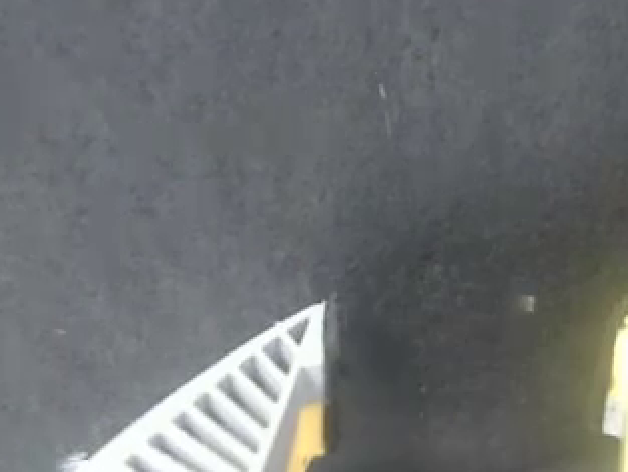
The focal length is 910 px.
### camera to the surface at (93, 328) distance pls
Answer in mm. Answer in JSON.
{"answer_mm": 132}

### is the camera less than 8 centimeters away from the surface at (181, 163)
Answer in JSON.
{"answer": false}

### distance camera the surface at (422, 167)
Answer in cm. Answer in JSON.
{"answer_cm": 12.3}

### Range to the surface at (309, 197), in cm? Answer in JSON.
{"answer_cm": 12.5}

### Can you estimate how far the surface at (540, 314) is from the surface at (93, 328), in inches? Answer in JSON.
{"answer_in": 2.5}

